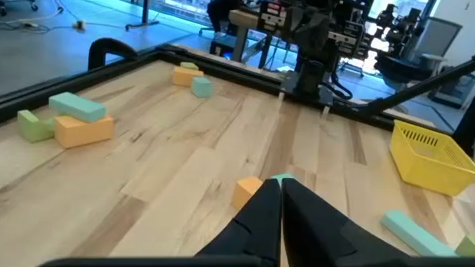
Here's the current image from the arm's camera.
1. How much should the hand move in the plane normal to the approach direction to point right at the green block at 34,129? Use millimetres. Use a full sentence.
To center the green block at 34,129 on the tool axis, the gripper moves 264 mm left and 64 mm down.
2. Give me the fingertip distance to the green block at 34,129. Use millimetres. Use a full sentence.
The gap from the gripper tips to the green block at 34,129 is around 375 mm.
